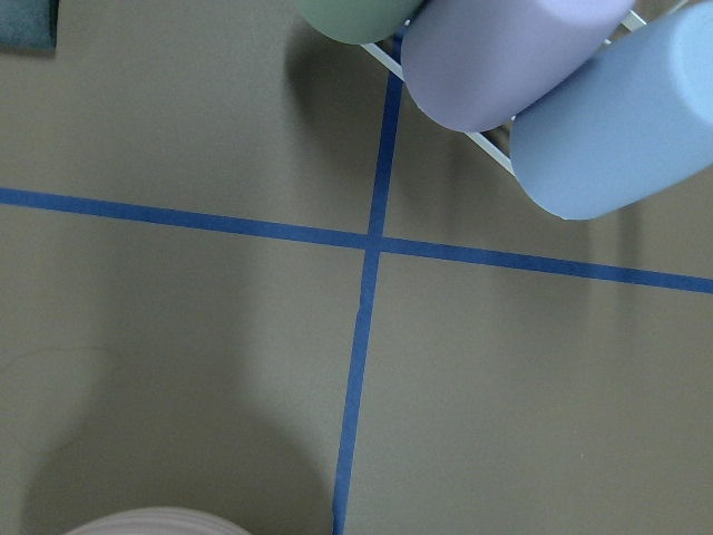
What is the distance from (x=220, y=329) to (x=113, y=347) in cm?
6.9

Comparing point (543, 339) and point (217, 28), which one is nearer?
point (217, 28)

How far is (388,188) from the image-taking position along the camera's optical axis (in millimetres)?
340

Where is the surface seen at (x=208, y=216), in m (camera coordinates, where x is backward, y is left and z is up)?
(-0.332, 0.096, 0.032)

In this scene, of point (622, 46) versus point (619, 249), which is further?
point (619, 249)

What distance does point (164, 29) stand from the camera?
1.070ft

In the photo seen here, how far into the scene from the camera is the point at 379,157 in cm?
33.9

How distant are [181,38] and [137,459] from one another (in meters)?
0.272

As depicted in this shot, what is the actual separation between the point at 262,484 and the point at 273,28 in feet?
0.976

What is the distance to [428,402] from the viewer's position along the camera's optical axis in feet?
1.139

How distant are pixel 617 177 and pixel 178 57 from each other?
0.267 meters

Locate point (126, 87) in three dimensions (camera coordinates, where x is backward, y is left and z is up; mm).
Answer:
(-326, 147, 113)

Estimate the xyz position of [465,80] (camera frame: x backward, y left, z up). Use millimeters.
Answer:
(-236, -49, 85)

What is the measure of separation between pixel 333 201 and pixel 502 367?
16.0cm

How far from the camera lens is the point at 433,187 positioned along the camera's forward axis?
1.123 ft

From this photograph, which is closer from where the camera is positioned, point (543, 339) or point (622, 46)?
point (622, 46)

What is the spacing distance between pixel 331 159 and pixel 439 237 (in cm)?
8.8

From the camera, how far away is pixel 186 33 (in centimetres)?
32.7

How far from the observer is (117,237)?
0.329 meters

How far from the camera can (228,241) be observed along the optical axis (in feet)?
1.096

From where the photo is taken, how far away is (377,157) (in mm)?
339
